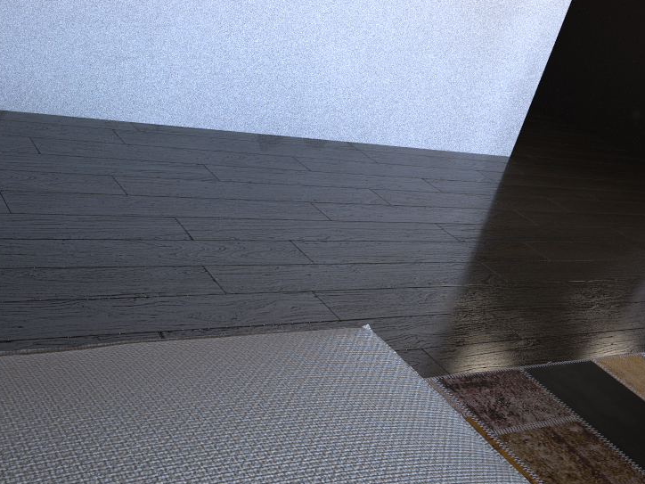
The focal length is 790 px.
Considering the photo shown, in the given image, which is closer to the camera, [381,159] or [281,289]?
[281,289]

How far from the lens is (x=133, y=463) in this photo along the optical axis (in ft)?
2.50

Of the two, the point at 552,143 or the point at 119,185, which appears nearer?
the point at 119,185

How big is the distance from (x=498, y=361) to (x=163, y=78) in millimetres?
1733

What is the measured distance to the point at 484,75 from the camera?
3930 millimetres

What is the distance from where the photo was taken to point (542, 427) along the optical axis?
1.82 metres

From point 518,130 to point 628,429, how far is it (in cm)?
256

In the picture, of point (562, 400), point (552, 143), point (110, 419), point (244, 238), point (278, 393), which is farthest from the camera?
point (552, 143)

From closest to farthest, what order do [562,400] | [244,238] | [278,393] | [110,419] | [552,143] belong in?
[110,419], [278,393], [562,400], [244,238], [552,143]

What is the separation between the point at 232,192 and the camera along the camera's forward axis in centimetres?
267

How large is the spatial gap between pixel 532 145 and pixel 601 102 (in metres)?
1.20

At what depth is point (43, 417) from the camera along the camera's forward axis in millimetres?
805

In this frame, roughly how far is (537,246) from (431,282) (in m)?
0.78

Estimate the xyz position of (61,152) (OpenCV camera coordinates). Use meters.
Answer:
(-0.86, -0.29, 2.57)

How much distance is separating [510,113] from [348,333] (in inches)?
125

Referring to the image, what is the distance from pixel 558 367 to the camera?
2.12m

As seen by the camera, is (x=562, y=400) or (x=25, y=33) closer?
(x=562, y=400)

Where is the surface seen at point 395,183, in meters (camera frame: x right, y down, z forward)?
(0.30, -0.24, 3.29)

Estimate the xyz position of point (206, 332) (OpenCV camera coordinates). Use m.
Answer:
(-0.27, 0.21, 1.81)

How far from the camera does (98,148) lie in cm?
271

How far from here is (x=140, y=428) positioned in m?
0.82

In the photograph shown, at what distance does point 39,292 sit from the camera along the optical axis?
1761 millimetres

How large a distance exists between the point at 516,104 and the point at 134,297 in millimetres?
2827
